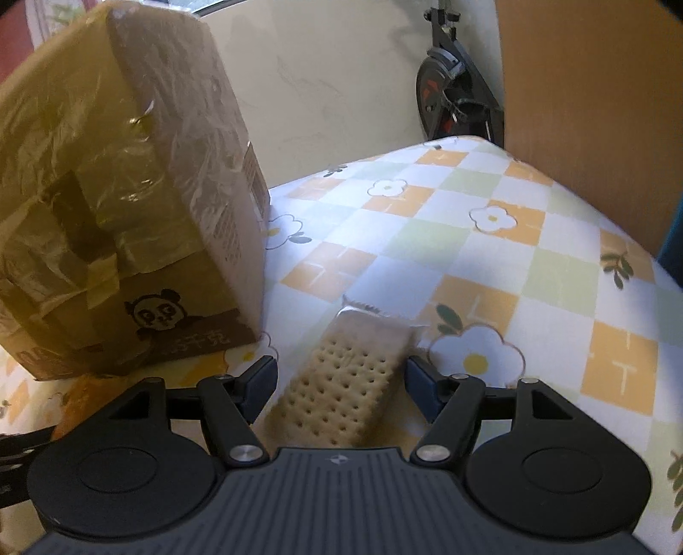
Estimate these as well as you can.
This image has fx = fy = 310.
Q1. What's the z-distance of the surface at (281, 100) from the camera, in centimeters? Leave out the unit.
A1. 130.4

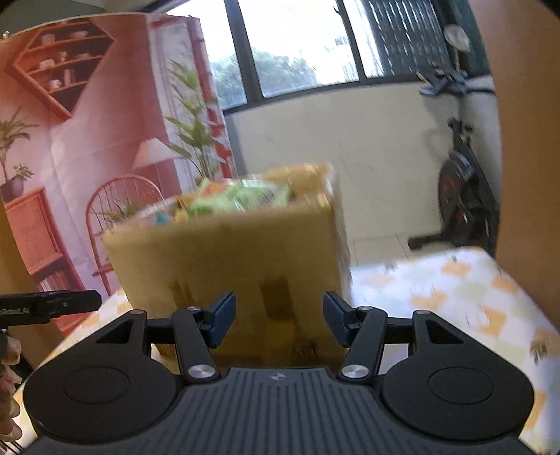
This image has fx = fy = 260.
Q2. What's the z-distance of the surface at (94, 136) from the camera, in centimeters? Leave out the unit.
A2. 86.0

